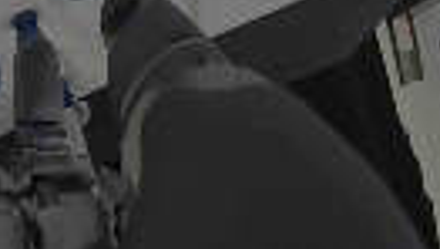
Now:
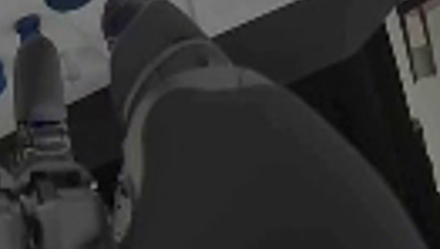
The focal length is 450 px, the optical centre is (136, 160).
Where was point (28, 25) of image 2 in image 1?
[26, 20]
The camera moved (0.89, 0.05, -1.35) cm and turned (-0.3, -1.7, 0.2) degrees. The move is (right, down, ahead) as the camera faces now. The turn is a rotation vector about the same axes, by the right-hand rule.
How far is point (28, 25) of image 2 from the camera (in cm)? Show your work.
Same point in image 1: (26, 20)
Lens distortion: too large to triangulate
Estimated depth ≈ 25.0 cm
